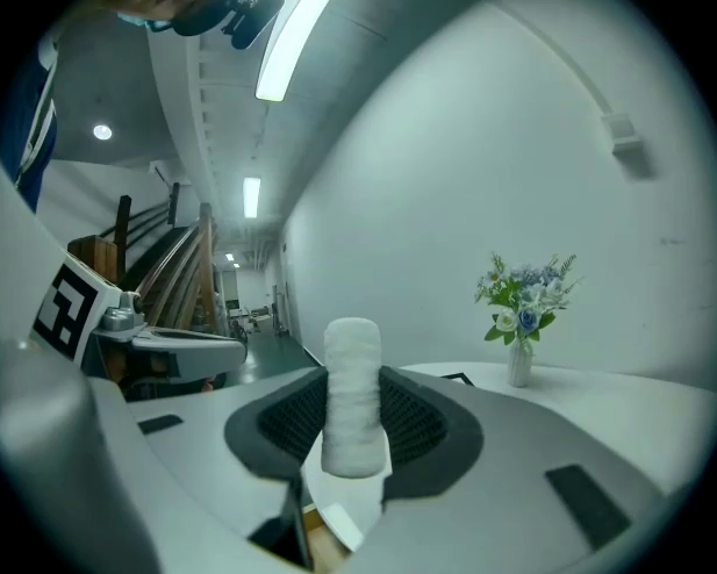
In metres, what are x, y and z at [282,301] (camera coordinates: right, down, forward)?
(-1.508, 0.295, 3.327)

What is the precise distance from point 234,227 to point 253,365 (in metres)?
2.430

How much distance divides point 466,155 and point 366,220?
0.595 m

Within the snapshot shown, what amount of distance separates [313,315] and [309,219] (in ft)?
3.426

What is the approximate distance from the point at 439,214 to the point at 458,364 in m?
0.526

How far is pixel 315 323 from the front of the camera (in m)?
1.873

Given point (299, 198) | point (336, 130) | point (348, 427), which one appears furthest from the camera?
point (299, 198)

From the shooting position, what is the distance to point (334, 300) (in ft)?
4.626

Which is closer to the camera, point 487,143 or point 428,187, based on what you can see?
point 487,143

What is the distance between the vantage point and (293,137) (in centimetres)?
134.6

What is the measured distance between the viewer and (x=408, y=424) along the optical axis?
73 mm

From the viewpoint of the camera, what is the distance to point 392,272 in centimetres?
83.0

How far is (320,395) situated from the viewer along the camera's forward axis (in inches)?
3.64

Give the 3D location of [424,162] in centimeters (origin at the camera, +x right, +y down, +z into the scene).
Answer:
(26.9, -50.3, 59.1)

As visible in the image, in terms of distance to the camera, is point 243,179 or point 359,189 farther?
point 243,179

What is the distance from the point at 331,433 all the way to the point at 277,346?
10.095ft

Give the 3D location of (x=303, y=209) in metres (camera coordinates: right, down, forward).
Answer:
(-0.620, -0.878, 1.836)

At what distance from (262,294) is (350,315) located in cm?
348.1

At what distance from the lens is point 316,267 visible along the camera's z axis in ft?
5.453

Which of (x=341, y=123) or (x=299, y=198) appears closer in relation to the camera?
(x=341, y=123)

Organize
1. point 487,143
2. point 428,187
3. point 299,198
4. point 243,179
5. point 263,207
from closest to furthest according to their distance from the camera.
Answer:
point 487,143 → point 428,187 → point 243,179 → point 299,198 → point 263,207

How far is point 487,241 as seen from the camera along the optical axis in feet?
1.526

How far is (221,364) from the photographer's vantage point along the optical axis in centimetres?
11.9
